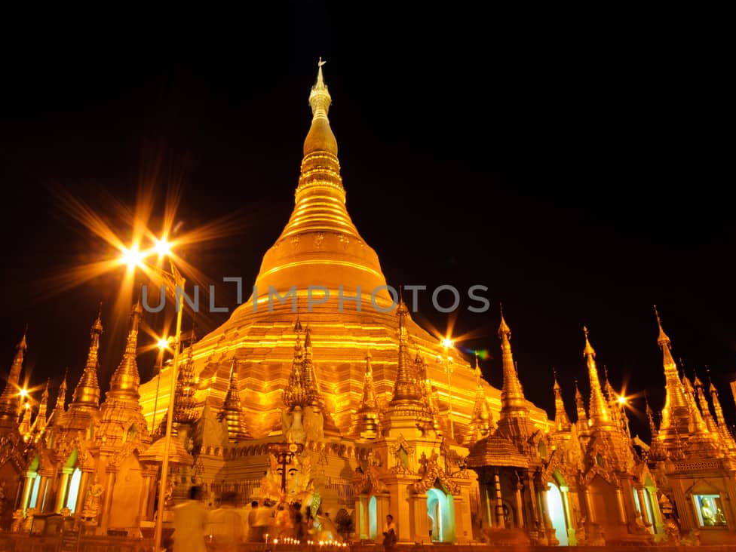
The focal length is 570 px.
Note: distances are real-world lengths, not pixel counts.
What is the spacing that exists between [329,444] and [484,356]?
28.7 m

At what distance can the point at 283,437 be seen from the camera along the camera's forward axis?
21.5m

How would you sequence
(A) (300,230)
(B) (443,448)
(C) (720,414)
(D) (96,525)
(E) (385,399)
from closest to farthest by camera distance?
1. (D) (96,525)
2. (B) (443,448)
3. (E) (385,399)
4. (C) (720,414)
5. (A) (300,230)

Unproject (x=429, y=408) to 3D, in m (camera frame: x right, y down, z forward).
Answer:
(2.21, 5.00, 21.60)

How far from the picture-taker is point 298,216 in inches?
1736

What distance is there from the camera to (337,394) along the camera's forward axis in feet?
98.0

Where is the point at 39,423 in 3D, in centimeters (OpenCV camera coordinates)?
(-2144, 965, 3509)

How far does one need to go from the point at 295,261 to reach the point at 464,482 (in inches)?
909

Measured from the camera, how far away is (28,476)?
73.7 feet

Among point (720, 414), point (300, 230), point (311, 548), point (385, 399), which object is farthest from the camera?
point (300, 230)

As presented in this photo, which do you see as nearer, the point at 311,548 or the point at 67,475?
the point at 311,548

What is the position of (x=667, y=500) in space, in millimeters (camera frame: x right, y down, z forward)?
(14782, 11276, 29850)

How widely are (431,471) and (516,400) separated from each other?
10639 mm

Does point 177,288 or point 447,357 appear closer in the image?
point 177,288

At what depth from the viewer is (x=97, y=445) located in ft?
67.1

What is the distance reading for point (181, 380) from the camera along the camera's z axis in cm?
2399

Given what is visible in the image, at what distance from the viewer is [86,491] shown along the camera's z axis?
1995cm

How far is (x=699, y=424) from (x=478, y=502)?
1662cm

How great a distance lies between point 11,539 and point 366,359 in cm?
1852

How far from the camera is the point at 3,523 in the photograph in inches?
822

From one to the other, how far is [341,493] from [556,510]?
28.8 ft

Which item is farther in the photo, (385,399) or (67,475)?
(385,399)

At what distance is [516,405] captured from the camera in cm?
2666
